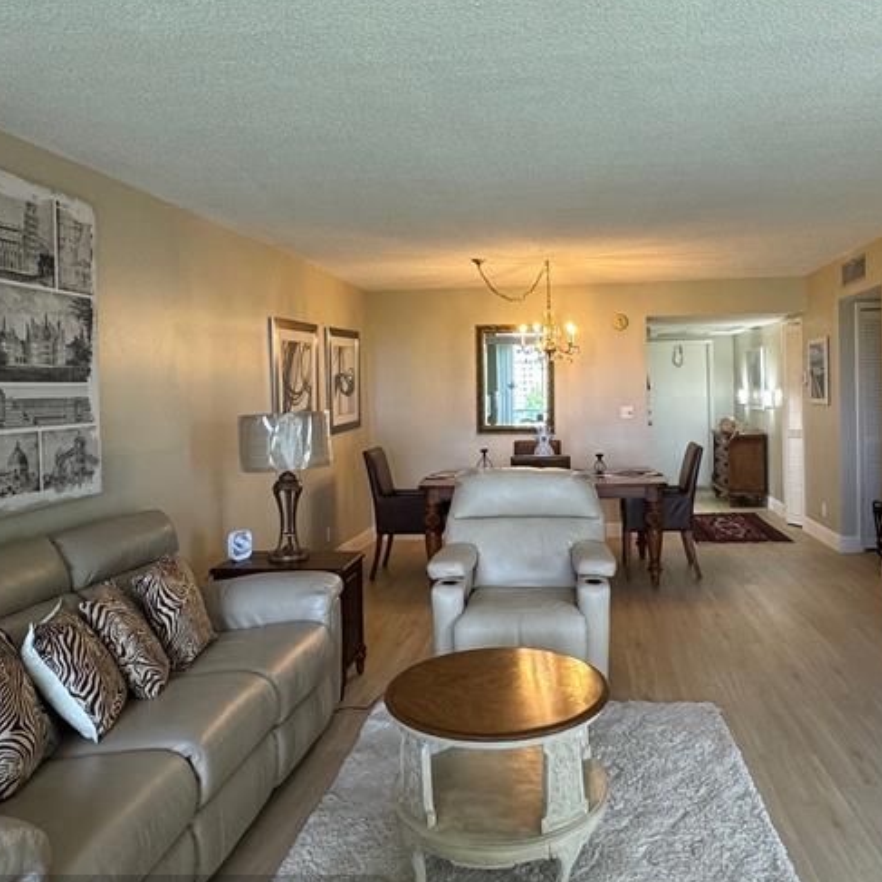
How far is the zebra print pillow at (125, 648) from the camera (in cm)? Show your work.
Endpoints: (93, 586), (161, 693)
True size ≈ 40.8 cm
Size in the image = √((161 - 93)² + (693 - 586)²) = 127 px
Focal length ≈ 730 px
Distance from the camera = focal length · true size / size in the image = 730 · 40.8 / 127 = 234.5 cm
